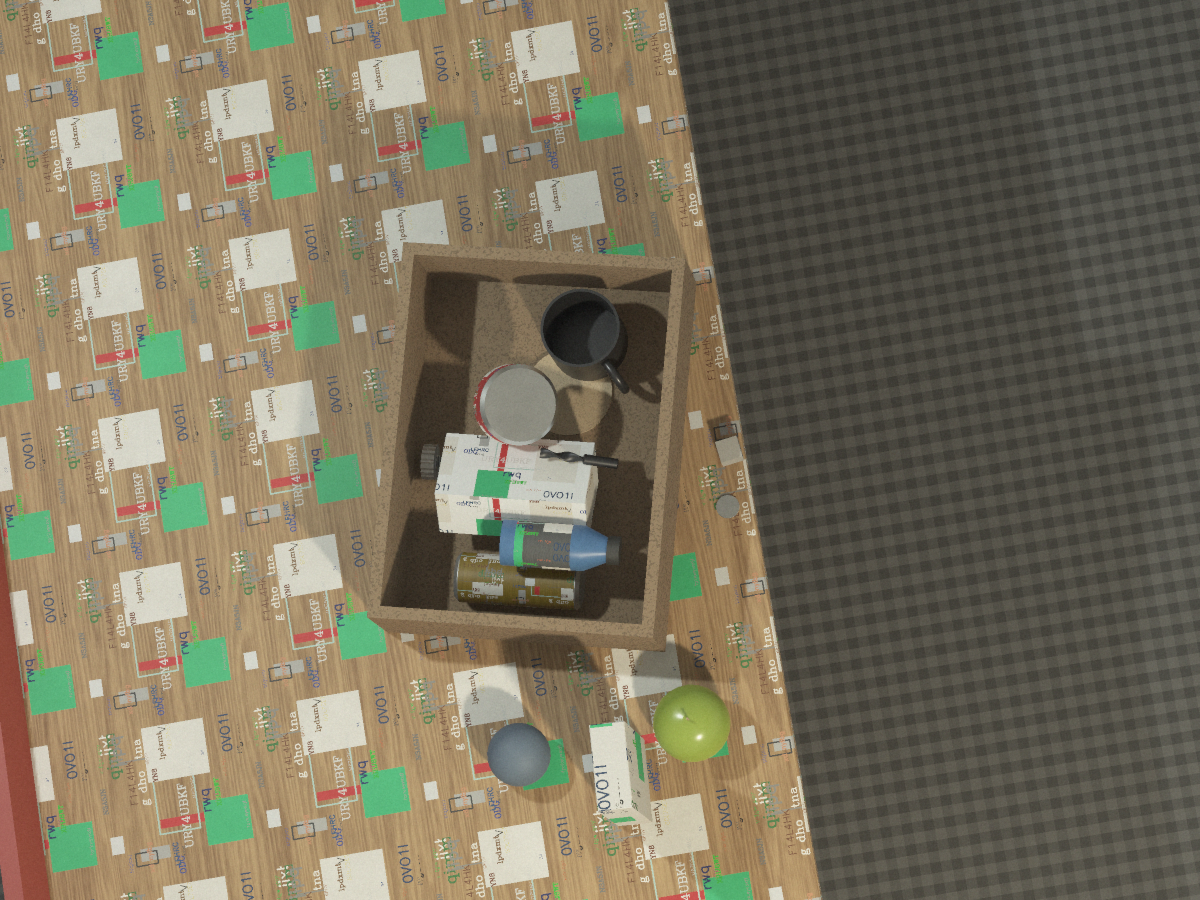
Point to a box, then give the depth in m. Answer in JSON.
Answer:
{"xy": [512, 484], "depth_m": 4.135}

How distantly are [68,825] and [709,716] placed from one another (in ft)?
2.316

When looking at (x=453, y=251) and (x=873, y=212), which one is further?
(x=873, y=212)

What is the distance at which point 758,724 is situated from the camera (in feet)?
13.679

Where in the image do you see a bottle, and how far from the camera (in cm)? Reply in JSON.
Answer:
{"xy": [556, 546], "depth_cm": 411.2}

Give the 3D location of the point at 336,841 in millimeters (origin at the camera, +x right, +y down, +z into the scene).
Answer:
(-279, 415, 4203)

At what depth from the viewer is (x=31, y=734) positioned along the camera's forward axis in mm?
4263

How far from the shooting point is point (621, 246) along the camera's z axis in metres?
4.278

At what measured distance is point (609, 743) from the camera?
13.121ft

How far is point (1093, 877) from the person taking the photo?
4.713 meters

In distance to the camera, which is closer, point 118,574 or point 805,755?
point 118,574

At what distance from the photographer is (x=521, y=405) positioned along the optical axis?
4.136 meters

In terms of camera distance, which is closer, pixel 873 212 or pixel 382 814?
pixel 382 814

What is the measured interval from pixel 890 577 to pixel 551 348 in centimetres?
74.3

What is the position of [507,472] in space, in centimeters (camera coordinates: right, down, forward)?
(-9.7, 2.4, 414.6)

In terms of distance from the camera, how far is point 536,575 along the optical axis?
4.169 metres

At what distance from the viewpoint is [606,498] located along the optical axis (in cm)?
422.8

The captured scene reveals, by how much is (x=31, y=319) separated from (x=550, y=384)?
0.610 meters

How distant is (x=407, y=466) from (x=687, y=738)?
16.70 inches
